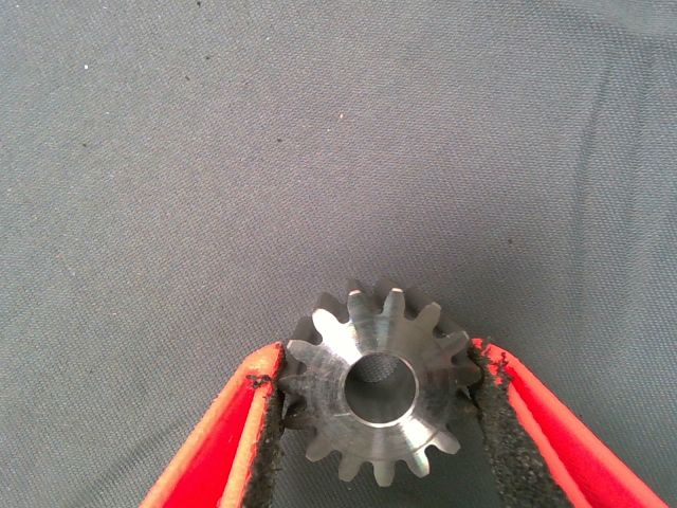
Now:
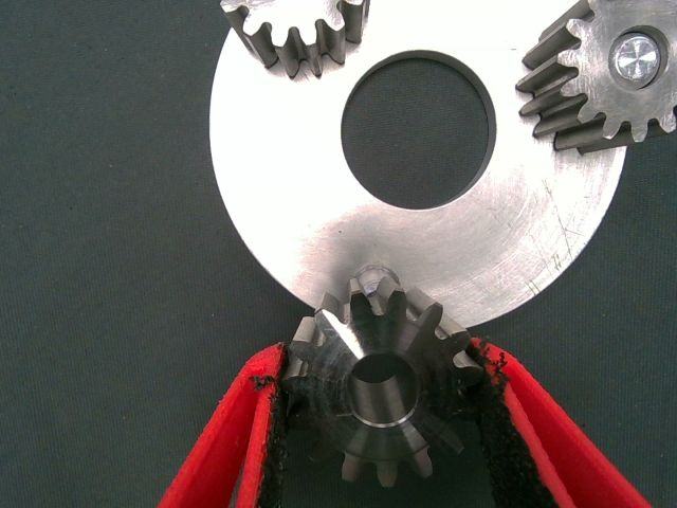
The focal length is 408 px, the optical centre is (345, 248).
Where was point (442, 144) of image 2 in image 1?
out of view
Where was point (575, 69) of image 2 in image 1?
out of view
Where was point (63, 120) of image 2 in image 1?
out of view
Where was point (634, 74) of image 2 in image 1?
out of view
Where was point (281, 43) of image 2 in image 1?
out of view
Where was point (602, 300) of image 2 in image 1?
out of view
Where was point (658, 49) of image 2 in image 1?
out of view
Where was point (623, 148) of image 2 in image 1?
out of view
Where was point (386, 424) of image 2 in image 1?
moved
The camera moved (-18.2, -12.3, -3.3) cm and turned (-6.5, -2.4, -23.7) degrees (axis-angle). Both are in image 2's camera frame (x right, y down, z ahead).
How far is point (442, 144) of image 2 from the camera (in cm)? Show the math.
Match in image 1: out of view, so can't triangulate
Estimated depth ≈ 14.3 cm
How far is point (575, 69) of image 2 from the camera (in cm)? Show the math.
Match in image 1: out of view, so can't triangulate
Estimated depth ≈ 10.9 cm
